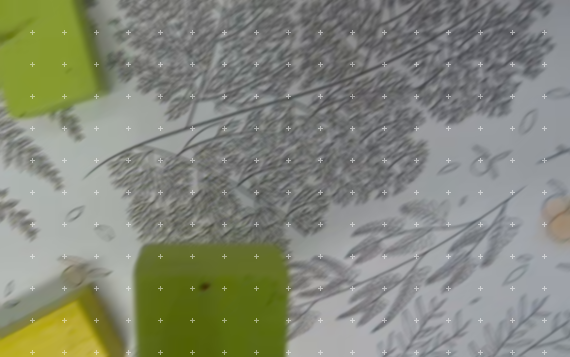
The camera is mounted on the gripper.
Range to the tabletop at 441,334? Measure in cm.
It's 16.6 cm away.

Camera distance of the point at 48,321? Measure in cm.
About 12.7 cm.

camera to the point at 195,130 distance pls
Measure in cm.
14.2 cm, roughly.

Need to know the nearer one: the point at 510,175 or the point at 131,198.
The point at 131,198, by the look of it.

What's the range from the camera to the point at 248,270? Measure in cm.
The camera is 8.1 cm from the point at 248,270.

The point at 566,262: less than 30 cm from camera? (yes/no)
yes

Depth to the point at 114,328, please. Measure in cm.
14.3 cm or so.

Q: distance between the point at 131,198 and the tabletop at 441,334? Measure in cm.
Approximately 12.2 cm.

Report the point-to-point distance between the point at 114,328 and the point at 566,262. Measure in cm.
16.4 cm

